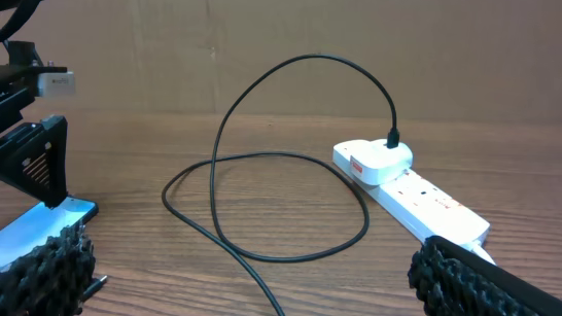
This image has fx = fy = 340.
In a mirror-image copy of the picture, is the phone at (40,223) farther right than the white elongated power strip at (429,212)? Yes
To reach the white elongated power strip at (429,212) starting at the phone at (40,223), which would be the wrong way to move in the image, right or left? Left
